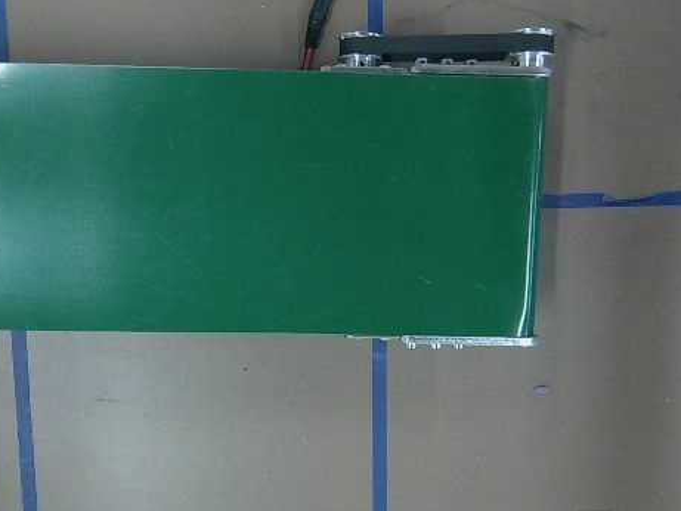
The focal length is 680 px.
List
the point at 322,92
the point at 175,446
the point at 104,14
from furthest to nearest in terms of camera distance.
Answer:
the point at 175,446
the point at 104,14
the point at 322,92

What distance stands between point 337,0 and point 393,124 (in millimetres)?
111

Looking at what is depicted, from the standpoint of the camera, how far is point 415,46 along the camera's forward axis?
39.9 centimetres

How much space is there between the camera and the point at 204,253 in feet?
1.291

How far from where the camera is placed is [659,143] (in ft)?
1.553

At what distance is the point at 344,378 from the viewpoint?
47.2 centimetres

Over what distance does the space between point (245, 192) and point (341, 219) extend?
57mm

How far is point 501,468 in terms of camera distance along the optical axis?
0.487 metres

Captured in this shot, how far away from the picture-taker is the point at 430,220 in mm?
401

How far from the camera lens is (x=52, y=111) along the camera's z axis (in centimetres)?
38.0

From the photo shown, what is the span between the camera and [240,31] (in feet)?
1.458

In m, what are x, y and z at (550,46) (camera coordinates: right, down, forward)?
(0.118, -0.117, 0.391)

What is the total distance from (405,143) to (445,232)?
0.056 meters

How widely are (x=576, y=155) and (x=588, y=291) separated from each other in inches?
3.70

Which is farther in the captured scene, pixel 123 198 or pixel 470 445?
pixel 470 445

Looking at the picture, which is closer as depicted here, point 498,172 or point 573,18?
point 498,172

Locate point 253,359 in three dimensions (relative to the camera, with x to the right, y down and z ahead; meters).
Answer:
(-0.060, 0.072, 0.466)

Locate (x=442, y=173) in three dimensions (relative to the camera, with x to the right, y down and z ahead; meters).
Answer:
(0.059, -0.047, 0.398)

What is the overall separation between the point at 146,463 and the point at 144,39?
0.286 m

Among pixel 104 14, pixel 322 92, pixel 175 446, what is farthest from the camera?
pixel 175 446

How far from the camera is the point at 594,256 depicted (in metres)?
0.477

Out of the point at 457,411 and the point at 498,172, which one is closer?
the point at 498,172

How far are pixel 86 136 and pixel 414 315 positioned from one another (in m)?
0.214
